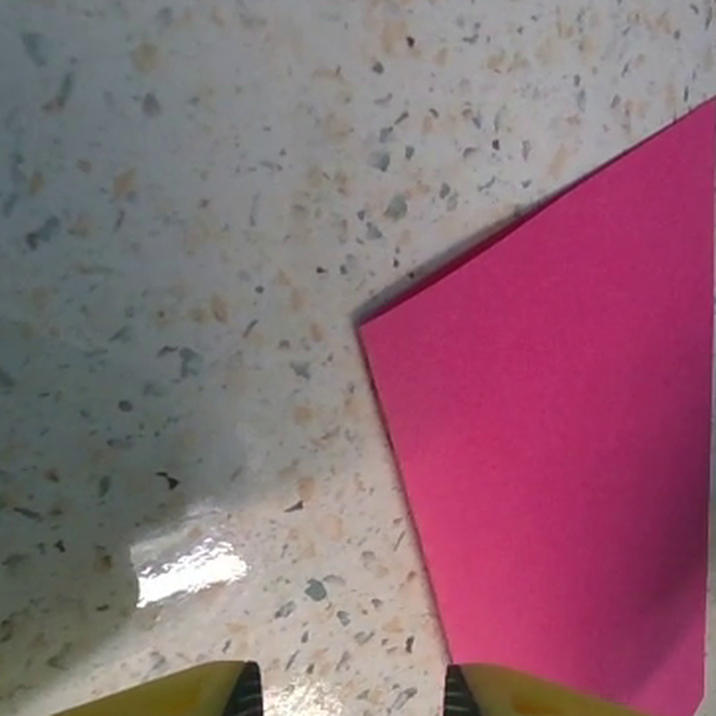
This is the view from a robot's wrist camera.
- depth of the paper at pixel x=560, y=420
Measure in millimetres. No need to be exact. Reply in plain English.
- The paper at pixel x=560, y=420 has a depth from the camera of 147mm.
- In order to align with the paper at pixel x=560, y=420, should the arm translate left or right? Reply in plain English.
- The side of the gripper that the paper at pixel x=560, y=420 is on is the right.
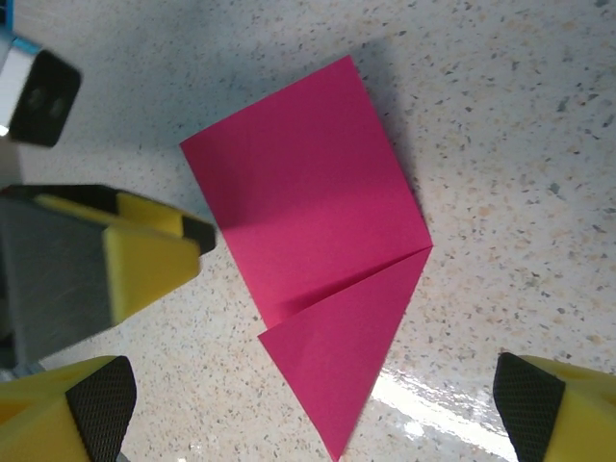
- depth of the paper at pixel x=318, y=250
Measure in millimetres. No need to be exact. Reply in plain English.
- The paper has a depth from the camera of 189mm.
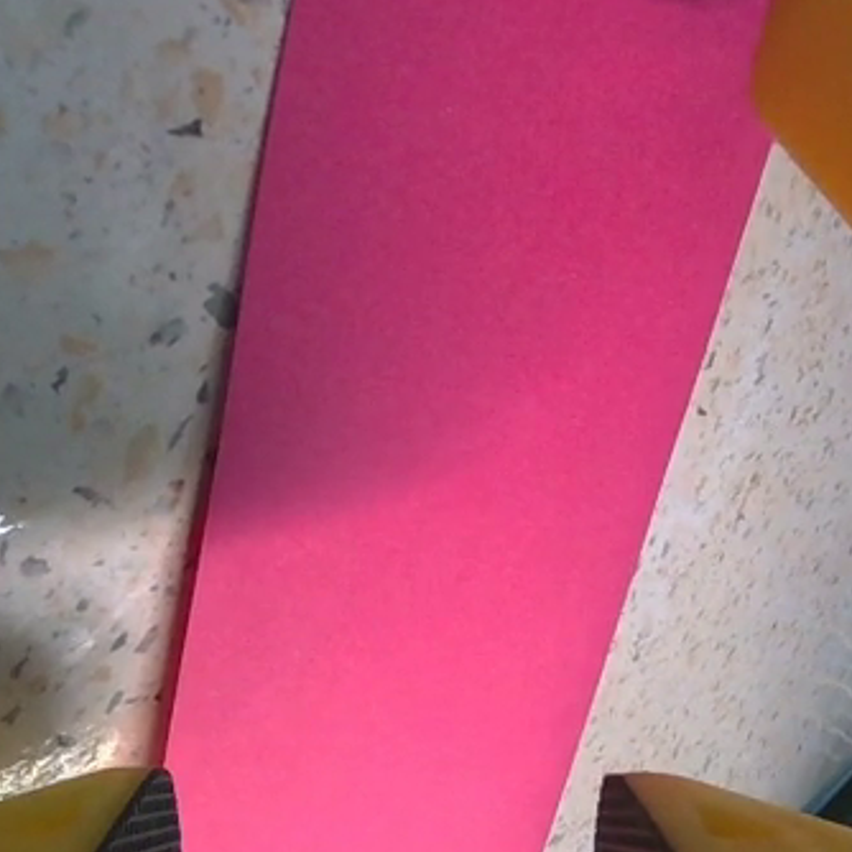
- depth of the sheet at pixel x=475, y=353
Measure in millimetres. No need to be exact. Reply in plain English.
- The sheet at pixel x=475, y=353 has a depth from the camera of 118mm.
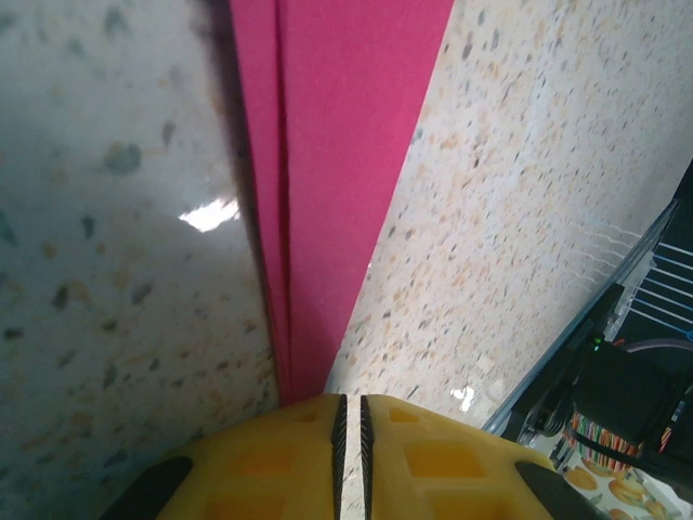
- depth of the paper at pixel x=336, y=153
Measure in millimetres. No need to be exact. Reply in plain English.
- The paper at pixel x=336, y=153 has a depth from the camera of 62mm.
